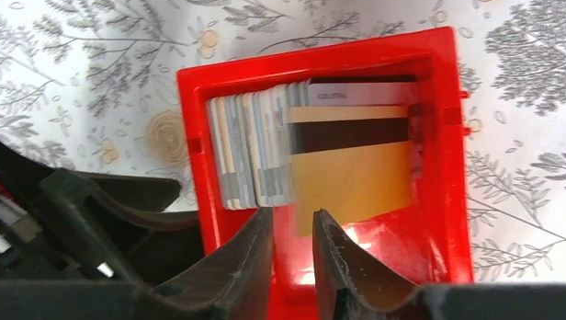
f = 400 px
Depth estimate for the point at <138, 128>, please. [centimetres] I'd say 27.8 cm.
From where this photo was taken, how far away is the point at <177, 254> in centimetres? About 18.3 cm.
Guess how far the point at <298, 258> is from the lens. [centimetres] Around 26.2 cm.
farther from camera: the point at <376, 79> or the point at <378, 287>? The point at <376, 79> is more distant.
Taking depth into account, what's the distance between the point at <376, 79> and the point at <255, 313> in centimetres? Close to 12.4 cm.
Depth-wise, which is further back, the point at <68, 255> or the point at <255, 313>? It's the point at <68, 255>.
